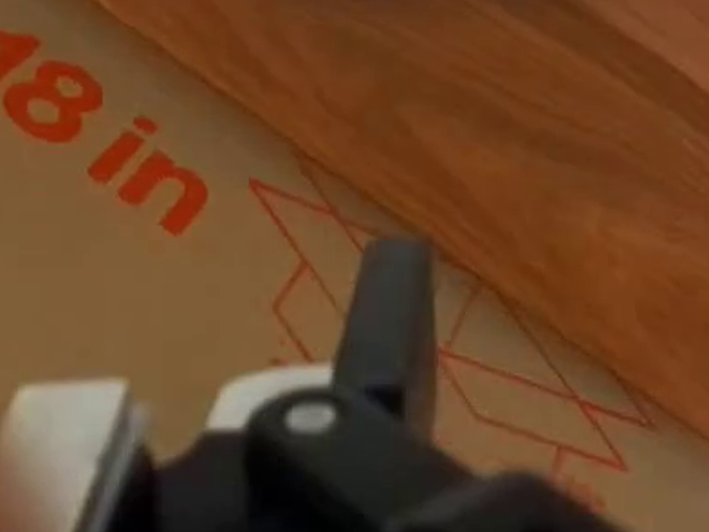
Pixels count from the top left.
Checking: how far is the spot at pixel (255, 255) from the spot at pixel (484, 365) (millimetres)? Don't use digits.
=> seventy-nine millimetres
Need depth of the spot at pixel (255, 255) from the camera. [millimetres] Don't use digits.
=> four hundred thirteen millimetres
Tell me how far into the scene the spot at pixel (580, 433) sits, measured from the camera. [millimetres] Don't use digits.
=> four hundred twenty millimetres
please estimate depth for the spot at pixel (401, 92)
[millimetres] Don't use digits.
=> four hundred thirteen millimetres
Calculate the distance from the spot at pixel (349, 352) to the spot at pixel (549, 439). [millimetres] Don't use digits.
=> two hundred ninety-two millimetres
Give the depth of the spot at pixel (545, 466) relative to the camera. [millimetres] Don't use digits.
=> four hundred six millimetres
